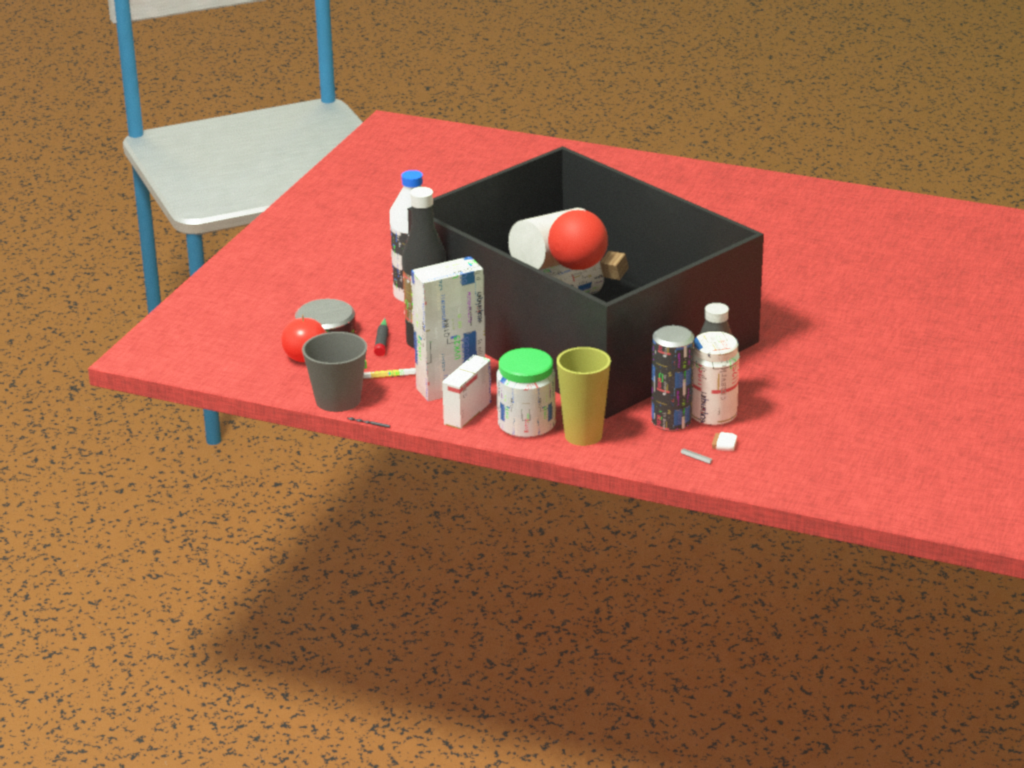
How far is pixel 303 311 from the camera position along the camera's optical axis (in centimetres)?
321.5

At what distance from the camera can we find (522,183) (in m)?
3.32

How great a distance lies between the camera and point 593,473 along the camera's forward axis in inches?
114.61

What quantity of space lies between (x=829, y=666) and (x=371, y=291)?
3.106 feet

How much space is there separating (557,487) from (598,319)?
3.666ft

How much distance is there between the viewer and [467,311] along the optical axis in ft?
9.92

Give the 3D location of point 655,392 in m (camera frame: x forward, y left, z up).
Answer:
(2.969, -0.187, -0.011)

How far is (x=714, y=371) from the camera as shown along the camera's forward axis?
2950mm

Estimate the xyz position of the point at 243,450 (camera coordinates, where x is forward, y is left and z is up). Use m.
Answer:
(4.161, 0.491, -0.122)

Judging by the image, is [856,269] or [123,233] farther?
[123,233]

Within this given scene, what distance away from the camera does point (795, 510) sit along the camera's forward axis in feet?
9.27

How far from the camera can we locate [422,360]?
3045mm

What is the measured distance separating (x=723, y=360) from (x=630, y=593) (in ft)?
2.95

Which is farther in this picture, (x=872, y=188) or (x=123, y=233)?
(x=123, y=233)

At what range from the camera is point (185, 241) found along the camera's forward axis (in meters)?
4.89

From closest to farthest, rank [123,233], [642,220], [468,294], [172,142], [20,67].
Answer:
[468,294] < [642,220] < [172,142] < [123,233] < [20,67]

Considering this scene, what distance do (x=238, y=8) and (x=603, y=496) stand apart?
8.365 ft
